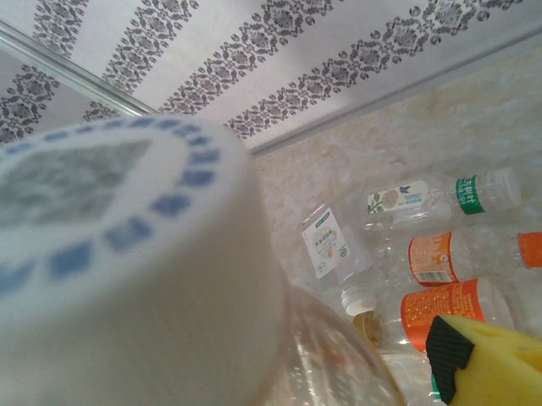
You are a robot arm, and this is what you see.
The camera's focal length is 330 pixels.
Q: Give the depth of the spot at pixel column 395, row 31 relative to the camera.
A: ~465 millimetres
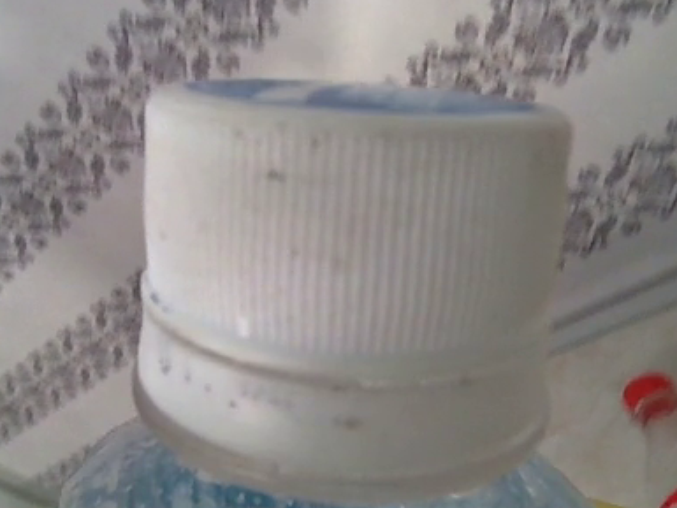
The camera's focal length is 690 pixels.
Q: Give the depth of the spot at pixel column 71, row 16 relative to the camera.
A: ~410 millimetres
